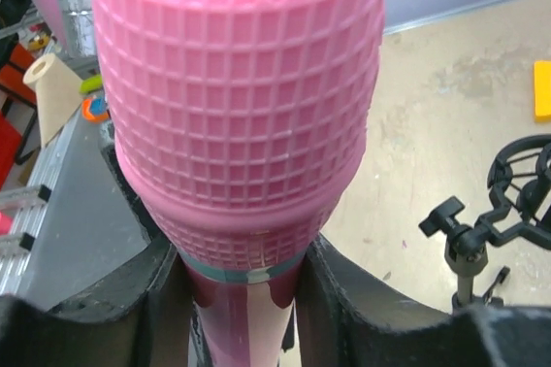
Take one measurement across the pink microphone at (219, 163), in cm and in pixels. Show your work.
Physical span ≈ 4.6 cm
Edges: (119, 163), (359, 163)
Apparent span = 359 − 119 = 240 px
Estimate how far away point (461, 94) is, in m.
0.62
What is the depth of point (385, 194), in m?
0.58
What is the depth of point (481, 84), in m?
0.61
